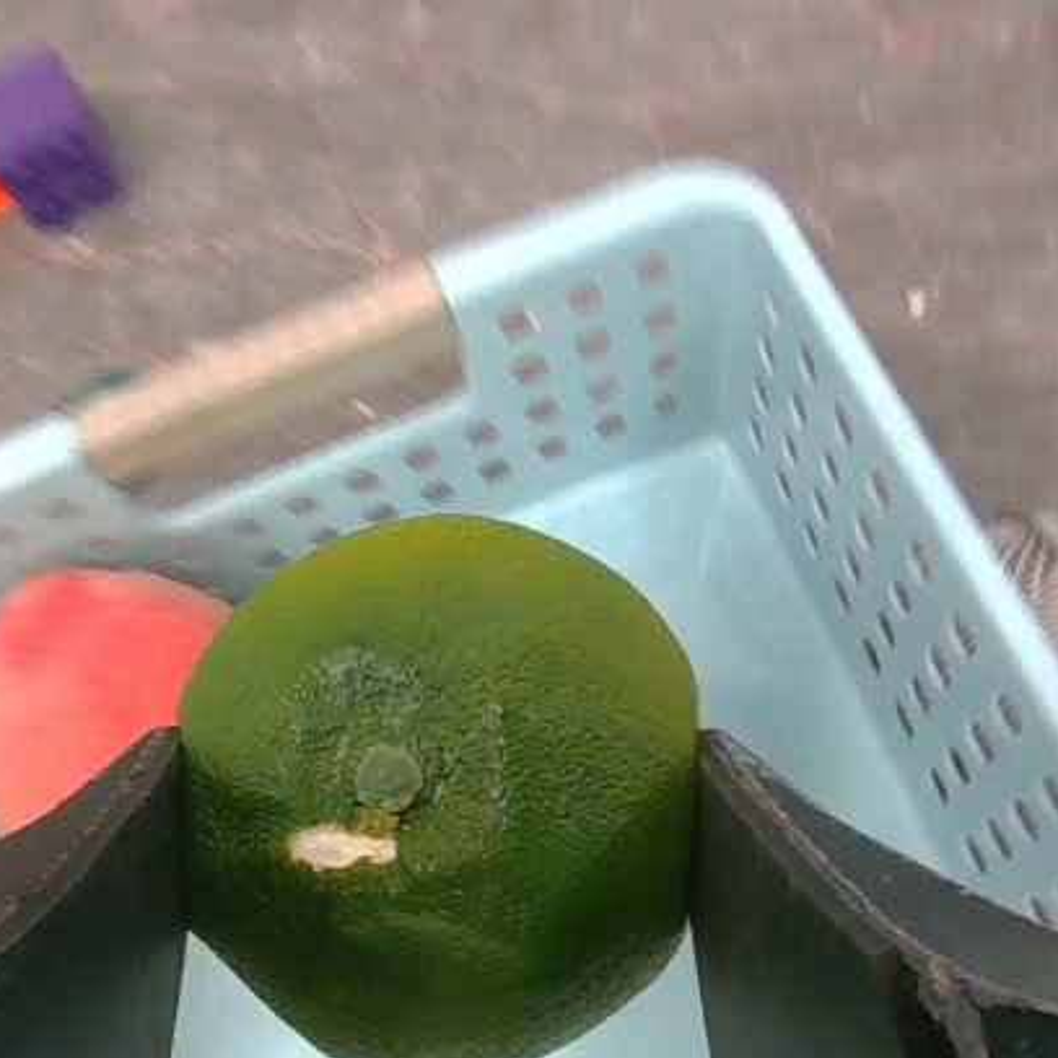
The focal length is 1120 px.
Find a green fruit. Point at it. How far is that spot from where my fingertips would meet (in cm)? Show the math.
Where the fingertips would meet: at (443, 752), depth ~ 15.0 cm
Green fruit: at (442, 688), depth ~ 12.4 cm
Ahead = object depth - fingertip depth = 12.4 - 15.0 = -2.6 cm
Right of the fingertips ~ 0.0 cm
Down from the fingertips ~ -1.0 cm
Total distance = sqrt(ahead**2 + right**2 + down**2) = sqrt((-2.6)**2 + 0.0**2 + (-1.0)**2) = 2.8 cm
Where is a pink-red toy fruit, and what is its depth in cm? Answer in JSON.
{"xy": [92, 641], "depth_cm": 22.2}
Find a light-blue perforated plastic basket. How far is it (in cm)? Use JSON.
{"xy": [678, 426], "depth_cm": 27.3}
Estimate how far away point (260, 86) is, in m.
0.368
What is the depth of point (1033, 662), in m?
0.167
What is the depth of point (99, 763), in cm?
21.8
